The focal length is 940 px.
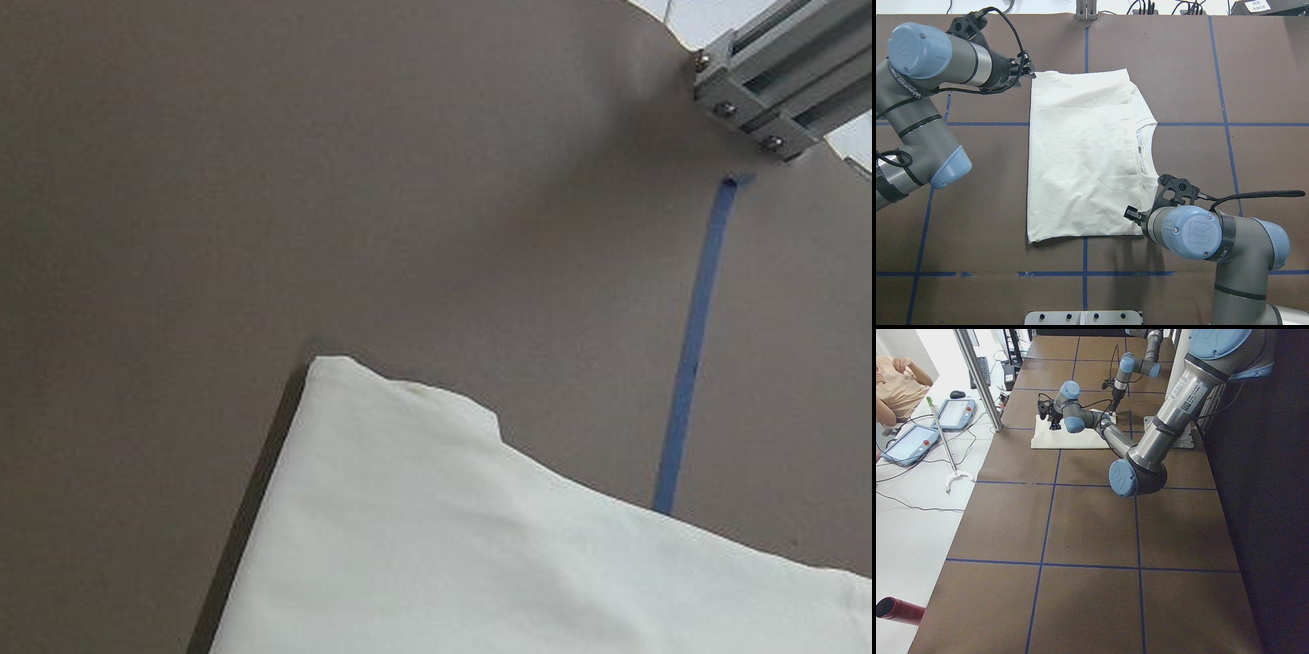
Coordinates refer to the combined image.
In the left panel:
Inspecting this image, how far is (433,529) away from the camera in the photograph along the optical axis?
335 mm

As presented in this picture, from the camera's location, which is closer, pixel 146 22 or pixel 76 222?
pixel 76 222

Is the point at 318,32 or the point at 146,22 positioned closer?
the point at 146,22

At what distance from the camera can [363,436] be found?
33.2 cm

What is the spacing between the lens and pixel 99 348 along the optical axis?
0.298 m

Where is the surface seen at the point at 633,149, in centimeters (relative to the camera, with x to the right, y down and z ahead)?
(9.2, -8.3, 43.8)

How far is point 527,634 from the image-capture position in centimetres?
34.1

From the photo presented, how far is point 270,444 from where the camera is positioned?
1.036 ft

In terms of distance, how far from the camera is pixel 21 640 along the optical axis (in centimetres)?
26.5

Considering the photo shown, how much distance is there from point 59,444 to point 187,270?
7.1cm

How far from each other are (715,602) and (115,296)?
0.264 meters

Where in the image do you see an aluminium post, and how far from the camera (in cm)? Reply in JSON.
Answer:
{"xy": [861, 26], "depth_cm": 40.0}

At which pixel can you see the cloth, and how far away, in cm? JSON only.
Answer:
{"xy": [537, 653], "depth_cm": 34.0}

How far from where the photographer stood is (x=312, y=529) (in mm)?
313

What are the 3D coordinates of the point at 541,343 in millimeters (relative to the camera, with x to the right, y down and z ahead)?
(43, 7, 381)

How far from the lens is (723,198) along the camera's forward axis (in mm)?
457

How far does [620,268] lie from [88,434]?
232 mm

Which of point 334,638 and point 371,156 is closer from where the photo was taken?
point 334,638

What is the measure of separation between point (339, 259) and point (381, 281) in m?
0.018
